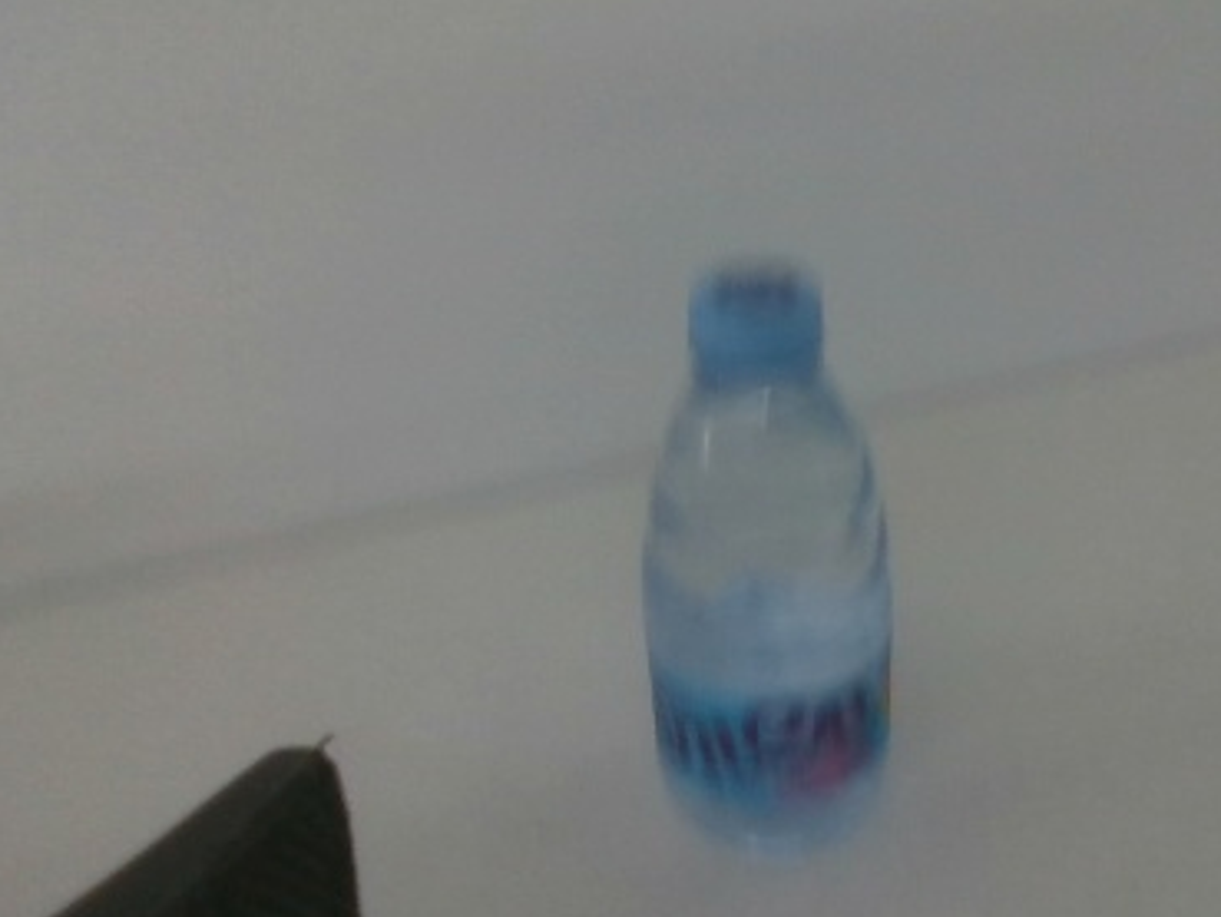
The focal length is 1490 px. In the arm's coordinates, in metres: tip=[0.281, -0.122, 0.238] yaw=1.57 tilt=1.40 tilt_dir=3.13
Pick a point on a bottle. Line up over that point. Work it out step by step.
Bottle: pixel (752, 769)
Where the gripper would land: below the image
Error right in the image: about -0.005 m
Error up in the image: about 0.206 m
Image right, in the arm's axes = (cos(yaw), sin(yaw)) = (cos(1.57), sin(1.57)) = (0.001, 1.000)
Image up, in the arm's axes = (-sin(yaw), cos(yaw)) = (-1.000, 0.001)
Move = error right * image right + error up * image up = -0.005 * (0.001, 1.000) + 0.206 * (-1.000, 0.001) = (-0.206, -0.005) m
Target = tip + move = (0.281, -0.122) + (-0.206, -0.005) = (0.075, -0.127) m
Length of the move = sqrt((-0.206)^2 + (-0.005)^2) = 0.206 m
Lined up already (within 0.02 m)? 0.206 >= 0.02, so no
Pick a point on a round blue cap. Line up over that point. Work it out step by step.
Round blue cap: pixel (752, 296)
Where the gripper would land: below the image
Error right in the image: about -0.003 m
Error up in the image: about 0.229 m
Image right, in the arm's axes = (cos(yaw), sin(yaw)) = (cos(1.57), sin(1.57)) = (0.001, 1.000)
Image up, in the arm's axes = (-sin(yaw), cos(yaw)) = (-1.000, 0.001)
Move = error right * image right + error up * image up = -0.003 * (0.001, 1.000) + 0.229 * (-1.000, 0.001) = (-0.229, -0.003) m
Target = tip + move = (0.281, -0.122) + (-0.229, -0.003) = (0.052, -0.125) m
Length of the move = sqrt((-0.229)^2 + (-0.003)^2) = 0.229 m
Lined up already (within 0.02 m)? 0.229 >= 0.02, so no
